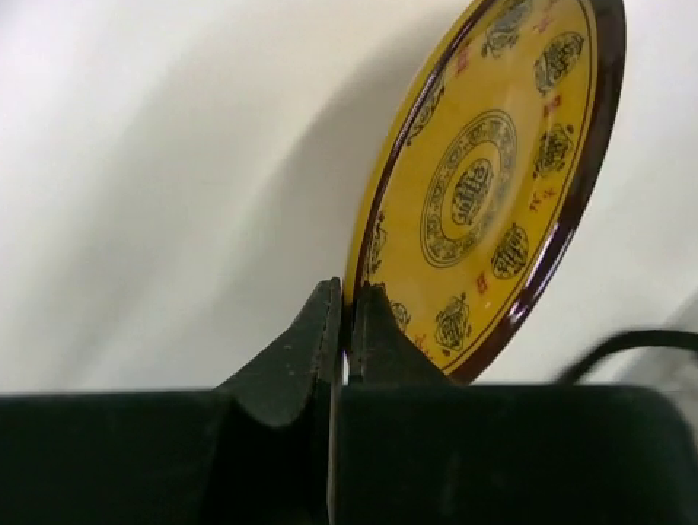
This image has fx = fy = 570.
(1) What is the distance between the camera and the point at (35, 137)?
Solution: Close to 210 millimeters.
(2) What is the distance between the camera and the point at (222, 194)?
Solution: Close to 228 millimeters.
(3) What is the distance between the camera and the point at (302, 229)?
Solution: Close to 238 millimeters.
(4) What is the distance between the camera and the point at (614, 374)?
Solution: Close to 296 millimeters.
